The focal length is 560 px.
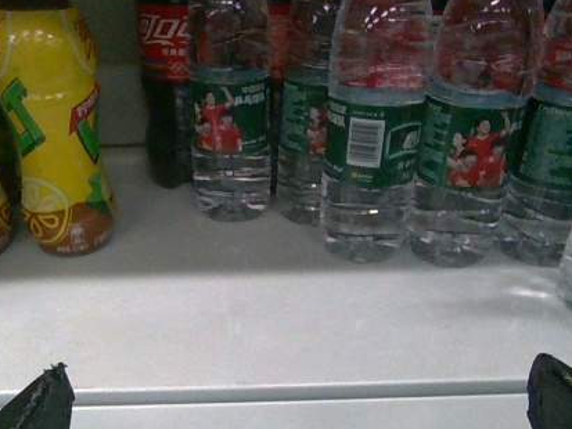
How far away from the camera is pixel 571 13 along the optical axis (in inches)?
13.85

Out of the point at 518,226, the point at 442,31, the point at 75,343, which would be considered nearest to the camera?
the point at 75,343

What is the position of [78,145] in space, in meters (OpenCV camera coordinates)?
(-0.140, -0.046, 0.371)

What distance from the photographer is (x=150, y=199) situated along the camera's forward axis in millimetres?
499

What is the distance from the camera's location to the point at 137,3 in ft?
1.48

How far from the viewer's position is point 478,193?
379 millimetres

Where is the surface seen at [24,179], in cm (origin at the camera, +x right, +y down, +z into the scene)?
(-18.2, -2.5, 37.8)

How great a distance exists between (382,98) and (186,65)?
6.25 inches

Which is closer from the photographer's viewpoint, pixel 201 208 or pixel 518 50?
pixel 518 50

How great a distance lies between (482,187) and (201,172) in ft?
0.70

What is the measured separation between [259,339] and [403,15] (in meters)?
0.21

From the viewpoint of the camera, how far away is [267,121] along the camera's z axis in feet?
1.46

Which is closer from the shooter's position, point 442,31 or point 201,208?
point 442,31

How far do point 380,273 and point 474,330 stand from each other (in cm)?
7.9

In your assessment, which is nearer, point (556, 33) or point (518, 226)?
point (556, 33)

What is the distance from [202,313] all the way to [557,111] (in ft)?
0.84

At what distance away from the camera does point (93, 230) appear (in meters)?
0.40

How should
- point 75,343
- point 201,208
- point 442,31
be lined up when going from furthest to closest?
point 201,208
point 442,31
point 75,343

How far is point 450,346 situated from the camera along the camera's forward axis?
12.86 inches

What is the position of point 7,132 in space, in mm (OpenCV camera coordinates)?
(-198, -59, 389)

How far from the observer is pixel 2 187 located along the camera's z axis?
395mm

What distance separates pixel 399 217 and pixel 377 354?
0.383ft

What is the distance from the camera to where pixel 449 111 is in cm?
36.2
